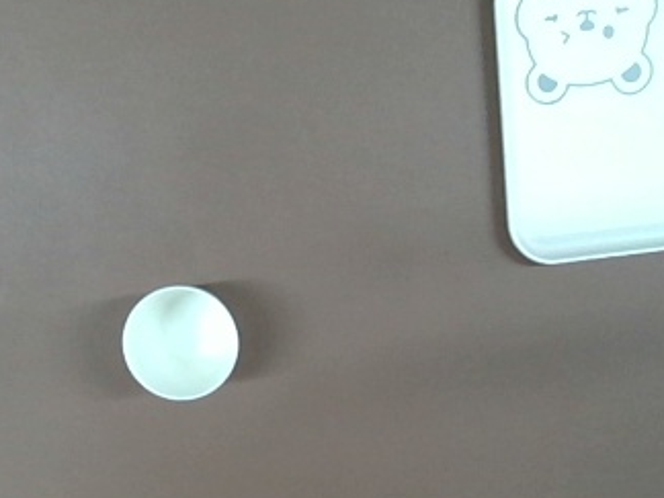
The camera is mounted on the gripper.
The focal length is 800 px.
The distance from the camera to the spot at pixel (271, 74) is 23 inches.
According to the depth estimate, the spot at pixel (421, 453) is 25 inches from the camera.
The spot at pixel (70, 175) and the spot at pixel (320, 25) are 8 inches apart.
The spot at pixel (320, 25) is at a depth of 23 inches.
